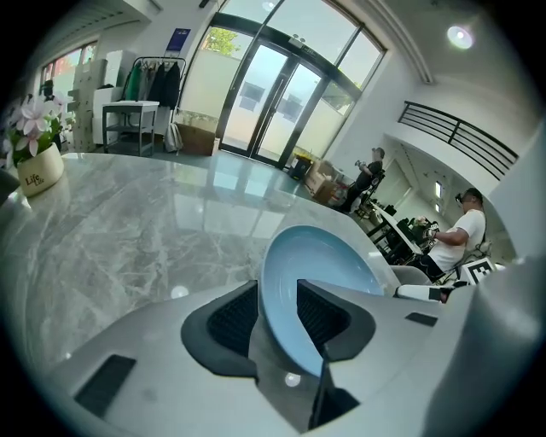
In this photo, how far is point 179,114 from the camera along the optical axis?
172.8cm

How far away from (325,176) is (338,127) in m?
1.44

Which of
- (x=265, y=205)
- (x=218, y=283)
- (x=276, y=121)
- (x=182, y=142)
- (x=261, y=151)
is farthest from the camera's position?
(x=261, y=151)

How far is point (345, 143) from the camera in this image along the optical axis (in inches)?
103.35

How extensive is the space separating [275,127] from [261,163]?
0.84m

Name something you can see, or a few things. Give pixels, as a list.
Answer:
- plate (317, 255)

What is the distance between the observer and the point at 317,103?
219.9 cm

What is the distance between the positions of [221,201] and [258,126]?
278.5cm

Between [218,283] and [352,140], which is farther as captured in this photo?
[352,140]

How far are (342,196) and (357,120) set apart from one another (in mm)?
1876

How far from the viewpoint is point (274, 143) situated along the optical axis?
2.64 m

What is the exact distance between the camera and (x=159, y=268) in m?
0.11

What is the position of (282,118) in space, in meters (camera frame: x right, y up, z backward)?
(0.157, 2.094, -2.294)

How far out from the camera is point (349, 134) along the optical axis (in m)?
2.48

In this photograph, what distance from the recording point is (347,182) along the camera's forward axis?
3.01 metres

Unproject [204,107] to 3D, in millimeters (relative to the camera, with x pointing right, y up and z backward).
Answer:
(-1338, 2090, -1808)

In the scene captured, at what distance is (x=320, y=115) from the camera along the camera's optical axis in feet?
7.85

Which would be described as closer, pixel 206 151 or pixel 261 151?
pixel 206 151
